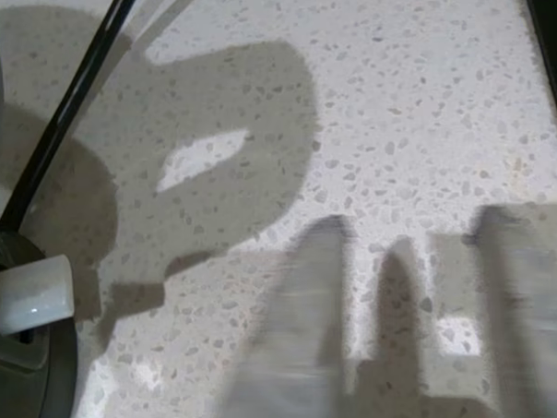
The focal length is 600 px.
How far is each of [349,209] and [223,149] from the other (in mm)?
50

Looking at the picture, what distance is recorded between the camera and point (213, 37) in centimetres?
23.6

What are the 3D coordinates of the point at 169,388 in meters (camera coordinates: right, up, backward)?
(-0.032, -0.054, -0.180)

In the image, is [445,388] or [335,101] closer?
[445,388]

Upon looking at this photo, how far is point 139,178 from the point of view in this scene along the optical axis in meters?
0.215

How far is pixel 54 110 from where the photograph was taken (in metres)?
0.236

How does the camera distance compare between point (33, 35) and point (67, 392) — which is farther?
point (33, 35)

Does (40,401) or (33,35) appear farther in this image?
(33,35)

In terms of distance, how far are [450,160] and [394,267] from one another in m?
0.041

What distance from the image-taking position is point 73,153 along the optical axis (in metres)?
0.226

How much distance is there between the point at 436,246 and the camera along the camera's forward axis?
0.180 meters

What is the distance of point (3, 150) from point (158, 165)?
6.2 cm

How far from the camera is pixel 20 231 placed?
0.219 meters

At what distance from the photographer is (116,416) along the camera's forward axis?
0.181 m

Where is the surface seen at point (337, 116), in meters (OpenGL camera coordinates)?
(0.021, 0.031, -0.209)

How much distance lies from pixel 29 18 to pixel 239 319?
15.8 cm

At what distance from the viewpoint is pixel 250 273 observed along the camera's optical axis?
0.190m

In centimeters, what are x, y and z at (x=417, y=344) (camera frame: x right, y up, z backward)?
(4.1, -3.9, -16.8)

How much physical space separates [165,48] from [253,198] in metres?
0.076

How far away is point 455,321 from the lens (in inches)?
6.62

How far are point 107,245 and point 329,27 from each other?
4.38 inches
